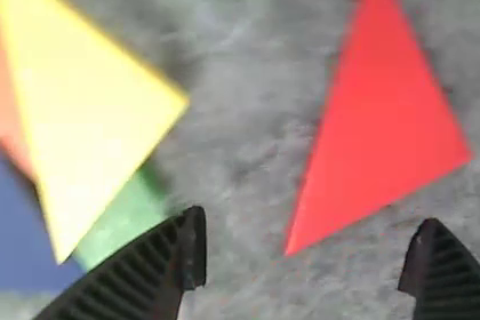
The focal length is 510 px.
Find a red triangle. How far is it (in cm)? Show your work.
Location: (382, 112)
Endpoints: (324, 110), (470, 153)
Size in the image = sqrt((470 - 324)^2 + (153 - 110)^2) = 152 px
True size: about 5.0 cm
Depth = focal length * true size / size in the image = 510 * 5.0 / 152 = 16.8 cm
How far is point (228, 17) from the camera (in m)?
0.163
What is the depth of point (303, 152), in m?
0.175
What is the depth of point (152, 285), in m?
0.101
